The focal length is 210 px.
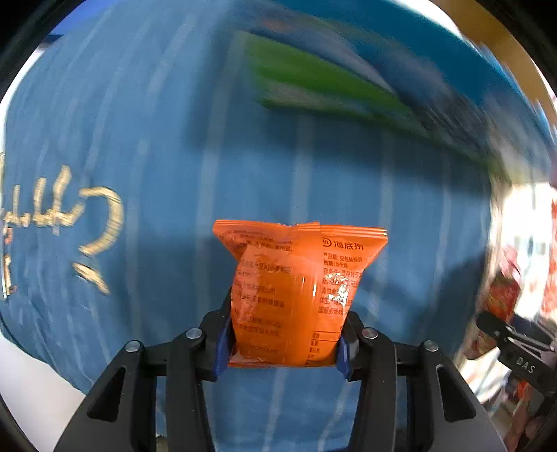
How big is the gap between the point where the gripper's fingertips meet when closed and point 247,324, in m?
0.055

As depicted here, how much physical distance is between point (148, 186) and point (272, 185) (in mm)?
98

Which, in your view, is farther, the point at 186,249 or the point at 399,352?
the point at 186,249

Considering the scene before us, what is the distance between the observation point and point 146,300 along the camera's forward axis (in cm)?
15.4

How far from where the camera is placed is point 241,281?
79mm

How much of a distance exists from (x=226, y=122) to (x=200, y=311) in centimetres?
14.9

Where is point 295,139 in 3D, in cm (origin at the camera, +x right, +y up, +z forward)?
(1.2, 7.3, 14.7)

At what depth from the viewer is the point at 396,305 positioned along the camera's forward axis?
0.155 meters

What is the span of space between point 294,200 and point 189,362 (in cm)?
12.1

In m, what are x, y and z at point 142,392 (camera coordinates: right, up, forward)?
(-0.045, -0.051, 0.046)

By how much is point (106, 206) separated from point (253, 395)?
0.730 ft

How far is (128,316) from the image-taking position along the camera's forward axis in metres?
0.153

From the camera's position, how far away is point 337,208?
0.151 meters

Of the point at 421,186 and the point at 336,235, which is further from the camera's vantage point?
the point at 421,186

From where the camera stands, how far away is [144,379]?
0.052 metres

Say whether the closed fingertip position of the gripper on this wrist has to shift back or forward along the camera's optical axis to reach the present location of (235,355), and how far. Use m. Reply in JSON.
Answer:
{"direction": "back", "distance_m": 0.049}

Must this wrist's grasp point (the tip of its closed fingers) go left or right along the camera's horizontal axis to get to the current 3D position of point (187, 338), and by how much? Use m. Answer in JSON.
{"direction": "left", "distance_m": 0.034}

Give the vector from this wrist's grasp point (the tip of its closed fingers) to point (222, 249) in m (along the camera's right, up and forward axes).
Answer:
(-0.041, 0.026, 0.023)

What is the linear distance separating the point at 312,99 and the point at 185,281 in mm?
173

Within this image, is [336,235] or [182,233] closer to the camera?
[336,235]

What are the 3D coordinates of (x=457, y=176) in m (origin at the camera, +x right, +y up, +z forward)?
(0.176, 0.061, 0.150)

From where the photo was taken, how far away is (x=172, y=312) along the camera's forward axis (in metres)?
0.156

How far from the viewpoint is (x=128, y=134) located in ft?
0.445

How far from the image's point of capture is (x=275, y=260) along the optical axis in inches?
3.02

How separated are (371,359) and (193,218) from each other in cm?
14.1
